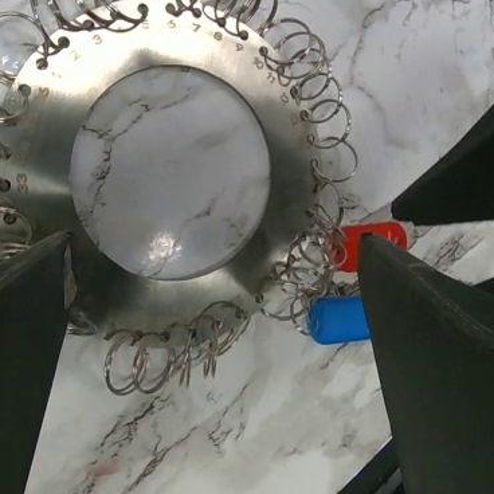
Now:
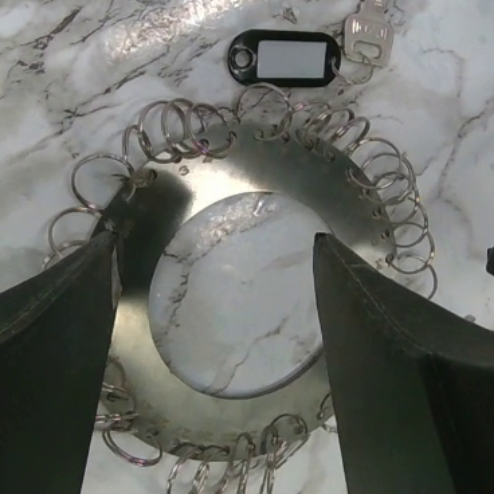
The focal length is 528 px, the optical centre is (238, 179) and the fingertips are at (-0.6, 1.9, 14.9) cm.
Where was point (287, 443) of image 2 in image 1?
[230, 328]
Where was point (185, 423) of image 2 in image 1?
[120, 308]
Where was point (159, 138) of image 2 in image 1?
[68, 5]
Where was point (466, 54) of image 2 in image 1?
out of view
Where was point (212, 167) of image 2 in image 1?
[126, 38]
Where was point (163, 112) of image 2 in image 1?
out of view
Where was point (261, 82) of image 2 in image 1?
out of view
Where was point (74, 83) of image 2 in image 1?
out of view
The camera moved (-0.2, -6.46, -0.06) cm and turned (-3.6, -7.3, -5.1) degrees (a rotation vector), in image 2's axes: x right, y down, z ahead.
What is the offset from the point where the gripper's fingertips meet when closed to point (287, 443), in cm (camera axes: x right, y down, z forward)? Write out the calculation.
Same point in image 1: (230, 328)
Lens distortion: small
Corrected for the turn = (230, 328) rotated by (3.6, 7.3, 5.1) degrees = (285, 295)
Disparity in y = 295 - 443 = -148 px
Pixels from centre = 295 - 179 = 116 px
Depth = (focal length * move down - pixels from centre * move ahead) / disparity = (528 * (-6.46) - 116 * (-0.06)) / (-148) = (-3410.88 - (-6.96)) / (-148) = -3403.92 / (-148) = 23.0 cm
Right of the camera = (x - centre x) * depth / focal length = (287 - 238) * 23.0 / 528 = 2.1 cm
Down from the camera = (y - centre y) * depth / focal length = (443 - 179) * 23.0 / 528 = 11.5 cm
Offset = (right, down, depth) - fingertips = (2.1, 11.5, 23.0) - (-0.6, 1.9, 14.9) = (2.7, 9.6, 8.1) cm
Between the fingers? no
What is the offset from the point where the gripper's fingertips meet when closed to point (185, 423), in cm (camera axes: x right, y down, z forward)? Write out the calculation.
Same point in image 1: (120, 308)
Lens distortion: small
Corrected for the turn = (120, 308) rotated by (3.6, 7.3, 5.1) degrees = (181, 263)
Disparity in y = 263 - 423 = -160 px
Pixels from centre = 263 - 179 = 84 px
Depth = (focal length * move down - pixels from centre * move ahead) / disparity = (528 * (-6.46) - 84 * (-0.06)) / (-160) = (-3410.88 - (-5.04)) / (-160) = -3405.84 / (-160) = 21.3 cm
Right of the camera = (x - centre x) * depth / focal length = (185 - 238) * 21.3 / 528 = -2.1 cm
Down from the camera = (y - centre y) * depth / focal length = (423 - 179) * 21.3 / 528 = 9.8 cm
Offset = (right, down, depth) - fingertips = (-2.1, 9.8, 21.3) - (-0.6, 1.9, 14.9) = (-1.5, 7.9, 6.4) cm
Between the fingers? no
